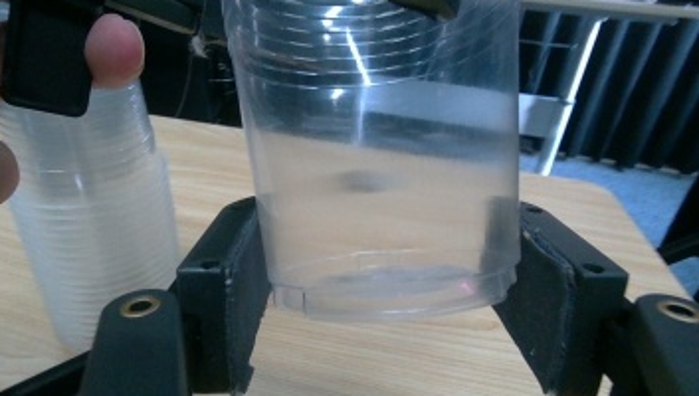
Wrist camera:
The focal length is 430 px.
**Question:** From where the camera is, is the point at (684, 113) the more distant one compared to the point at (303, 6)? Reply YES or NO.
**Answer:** YES

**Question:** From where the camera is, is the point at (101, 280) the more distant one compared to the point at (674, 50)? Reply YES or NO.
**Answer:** NO

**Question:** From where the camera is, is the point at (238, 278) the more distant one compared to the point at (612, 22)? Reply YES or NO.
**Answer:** NO

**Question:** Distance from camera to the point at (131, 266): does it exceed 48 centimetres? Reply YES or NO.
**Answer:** NO

